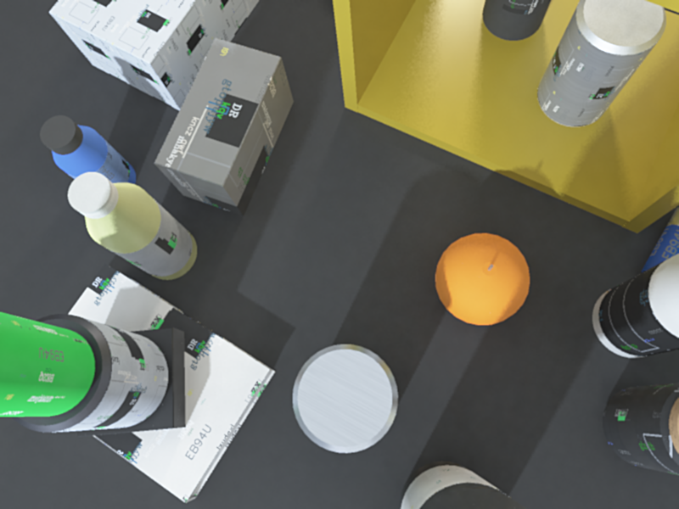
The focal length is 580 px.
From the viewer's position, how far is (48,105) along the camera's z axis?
606 millimetres

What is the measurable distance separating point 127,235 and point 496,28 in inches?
15.65

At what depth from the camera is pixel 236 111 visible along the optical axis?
0.501m

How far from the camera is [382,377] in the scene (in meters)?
0.403

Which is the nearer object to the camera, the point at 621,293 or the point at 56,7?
the point at 621,293

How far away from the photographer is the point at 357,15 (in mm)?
452

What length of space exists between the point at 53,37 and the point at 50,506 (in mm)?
476

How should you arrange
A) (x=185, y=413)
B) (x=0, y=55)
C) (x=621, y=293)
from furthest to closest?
(x=0, y=55) > (x=185, y=413) > (x=621, y=293)

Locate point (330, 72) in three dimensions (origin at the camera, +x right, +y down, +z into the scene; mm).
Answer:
(-9, -187, 594)

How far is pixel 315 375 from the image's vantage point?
16.01 inches

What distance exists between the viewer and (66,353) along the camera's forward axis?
32.7cm

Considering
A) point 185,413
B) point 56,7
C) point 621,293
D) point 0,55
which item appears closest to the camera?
point 621,293

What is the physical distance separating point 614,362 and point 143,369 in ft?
1.275

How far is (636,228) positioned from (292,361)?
0.333 metres

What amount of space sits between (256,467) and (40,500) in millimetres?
192

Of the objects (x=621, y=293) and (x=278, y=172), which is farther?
(x=278, y=172)

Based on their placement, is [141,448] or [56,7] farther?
[56,7]

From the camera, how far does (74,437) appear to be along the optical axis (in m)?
0.515

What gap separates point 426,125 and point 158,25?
10.33 inches

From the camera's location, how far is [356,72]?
515 mm

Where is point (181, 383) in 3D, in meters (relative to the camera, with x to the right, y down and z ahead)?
(-0.133, 0.108, 0.484)

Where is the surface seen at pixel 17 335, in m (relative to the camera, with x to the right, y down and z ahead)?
(-0.159, 0.040, 0.286)

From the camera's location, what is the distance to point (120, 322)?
0.513 metres
